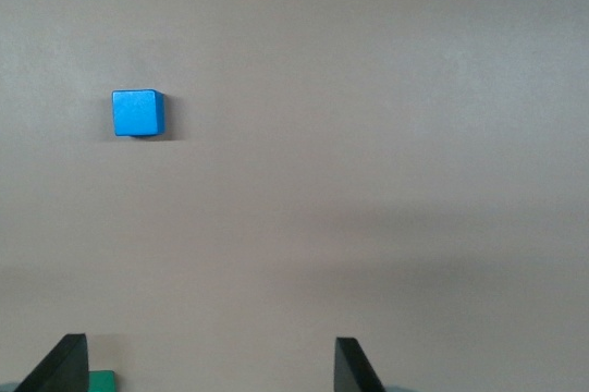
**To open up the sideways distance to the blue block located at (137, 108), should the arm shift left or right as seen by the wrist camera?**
right

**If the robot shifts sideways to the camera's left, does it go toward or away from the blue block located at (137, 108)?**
toward

